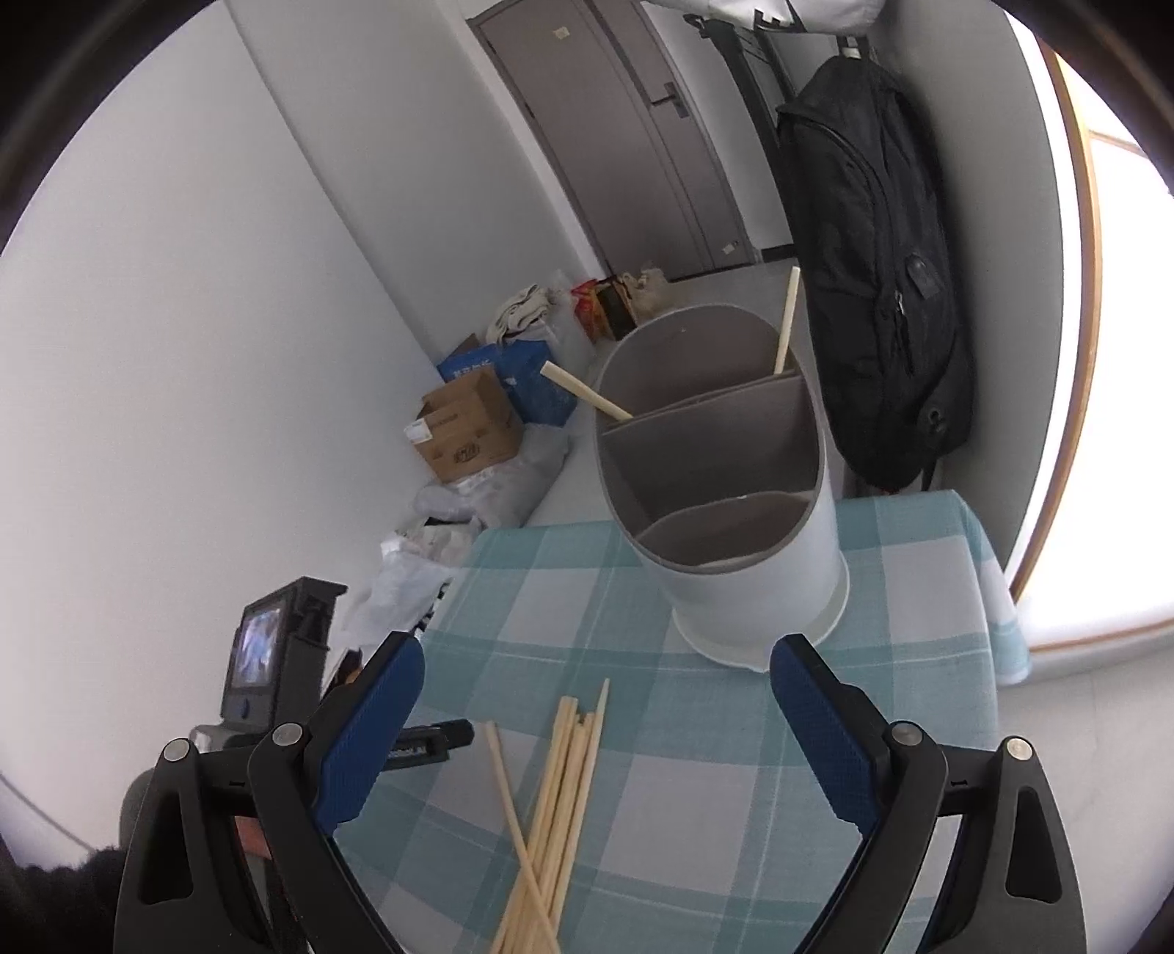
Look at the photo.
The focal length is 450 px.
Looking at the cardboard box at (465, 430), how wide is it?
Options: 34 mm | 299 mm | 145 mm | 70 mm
299 mm
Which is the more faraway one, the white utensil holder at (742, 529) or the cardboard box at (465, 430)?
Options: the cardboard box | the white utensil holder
the cardboard box
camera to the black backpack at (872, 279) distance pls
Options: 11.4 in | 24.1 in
11.4 in
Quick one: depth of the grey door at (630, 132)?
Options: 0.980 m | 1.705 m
1.705 m
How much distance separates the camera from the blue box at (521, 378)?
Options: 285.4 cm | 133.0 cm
133.0 cm
